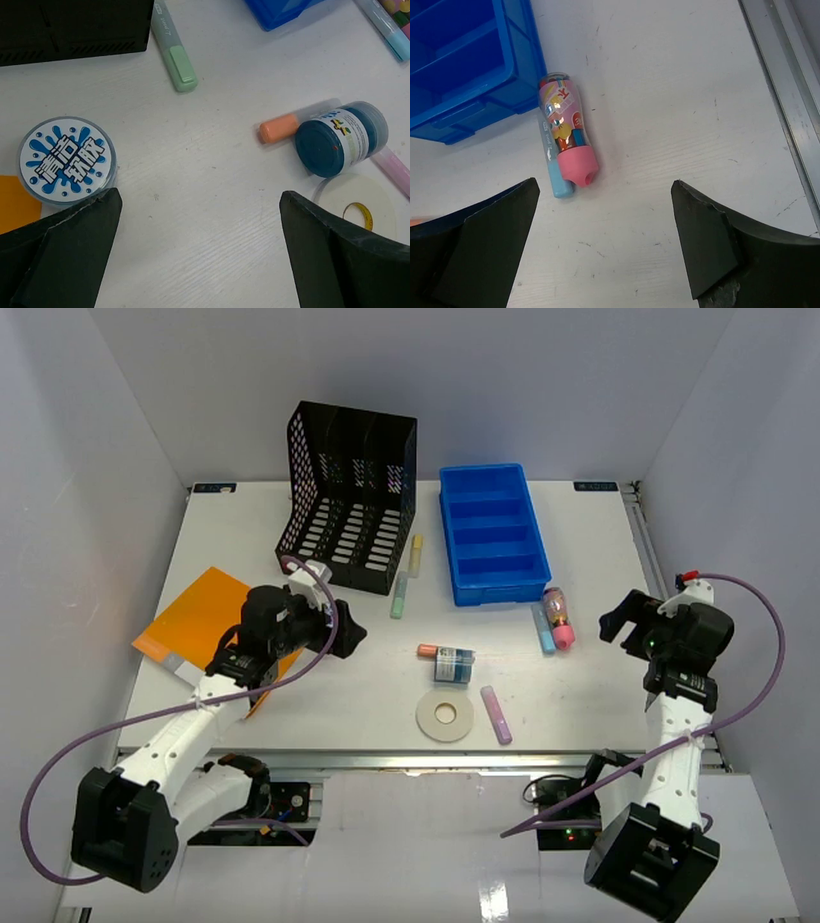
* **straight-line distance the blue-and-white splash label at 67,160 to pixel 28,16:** 114 millimetres
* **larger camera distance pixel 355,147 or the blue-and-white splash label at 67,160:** pixel 355,147
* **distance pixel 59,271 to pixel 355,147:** 274 millimetres
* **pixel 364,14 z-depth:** 419 millimetres
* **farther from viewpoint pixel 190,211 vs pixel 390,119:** pixel 390,119
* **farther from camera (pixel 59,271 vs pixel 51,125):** pixel 51,125
